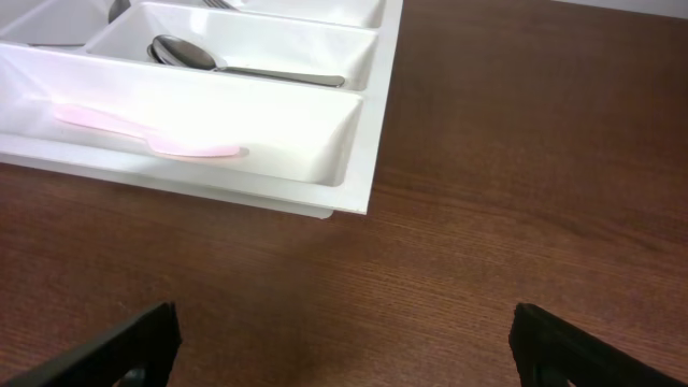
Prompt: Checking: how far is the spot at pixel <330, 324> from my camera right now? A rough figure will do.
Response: Roughly 21 centimeters from the viewpoint.

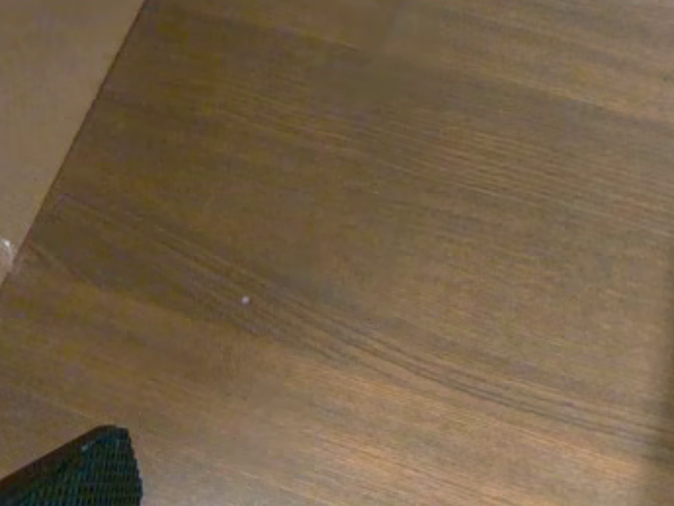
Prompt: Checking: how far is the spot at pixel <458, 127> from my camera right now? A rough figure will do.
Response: Roughly 54 centimeters from the viewpoint.

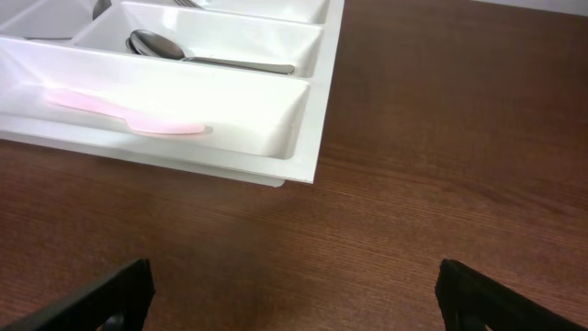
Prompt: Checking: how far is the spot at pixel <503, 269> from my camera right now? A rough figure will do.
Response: Roughly 22 centimeters from the viewpoint.

